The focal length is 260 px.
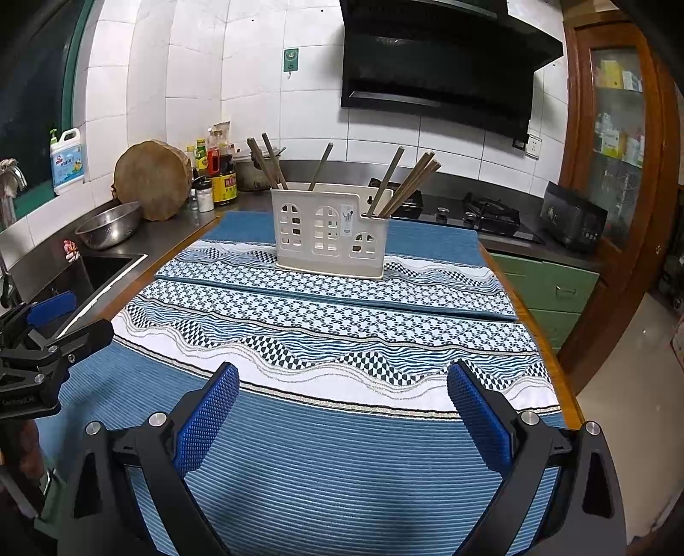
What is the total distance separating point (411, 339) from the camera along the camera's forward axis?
327 mm

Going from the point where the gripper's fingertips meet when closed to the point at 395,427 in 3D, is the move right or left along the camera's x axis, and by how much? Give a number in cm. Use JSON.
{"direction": "right", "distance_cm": 5.2}

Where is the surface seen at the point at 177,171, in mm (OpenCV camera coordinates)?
(-528, -388, 671)

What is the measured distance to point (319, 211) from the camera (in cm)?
39.2

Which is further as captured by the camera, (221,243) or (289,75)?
(289,75)

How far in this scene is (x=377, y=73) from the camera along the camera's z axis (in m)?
0.82

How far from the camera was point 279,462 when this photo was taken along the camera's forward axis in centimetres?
19.4

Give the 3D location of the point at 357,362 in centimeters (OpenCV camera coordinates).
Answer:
(1.9, 8.3, 29.9)

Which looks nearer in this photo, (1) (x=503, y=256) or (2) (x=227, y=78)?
(1) (x=503, y=256)

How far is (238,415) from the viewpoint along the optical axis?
0.23 meters

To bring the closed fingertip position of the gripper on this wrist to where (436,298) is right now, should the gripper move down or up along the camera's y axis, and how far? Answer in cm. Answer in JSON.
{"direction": "up", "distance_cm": 2.5}

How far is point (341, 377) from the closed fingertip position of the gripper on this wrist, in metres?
0.16

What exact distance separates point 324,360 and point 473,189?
118.0 centimetres

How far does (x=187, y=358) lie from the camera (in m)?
0.28

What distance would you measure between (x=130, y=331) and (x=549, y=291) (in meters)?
1.23

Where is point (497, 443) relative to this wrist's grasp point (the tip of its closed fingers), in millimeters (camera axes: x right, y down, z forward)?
(43, 6, -74)

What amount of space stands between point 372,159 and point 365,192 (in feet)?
2.75

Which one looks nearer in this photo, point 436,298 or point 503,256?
point 436,298

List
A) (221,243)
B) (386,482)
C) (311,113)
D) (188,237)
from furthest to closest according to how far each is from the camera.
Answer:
(311,113) > (188,237) > (221,243) > (386,482)

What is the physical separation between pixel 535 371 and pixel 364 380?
0.784 ft

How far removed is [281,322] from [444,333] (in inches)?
8.76

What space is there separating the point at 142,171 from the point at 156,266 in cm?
49.4

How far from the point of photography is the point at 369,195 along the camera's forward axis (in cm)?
41.9

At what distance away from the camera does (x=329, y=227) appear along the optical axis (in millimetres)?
402

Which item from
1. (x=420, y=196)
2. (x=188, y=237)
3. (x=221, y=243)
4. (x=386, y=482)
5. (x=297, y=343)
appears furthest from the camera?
(x=420, y=196)

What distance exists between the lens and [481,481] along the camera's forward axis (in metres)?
0.17

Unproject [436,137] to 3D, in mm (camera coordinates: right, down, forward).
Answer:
(442, -709, 1012)
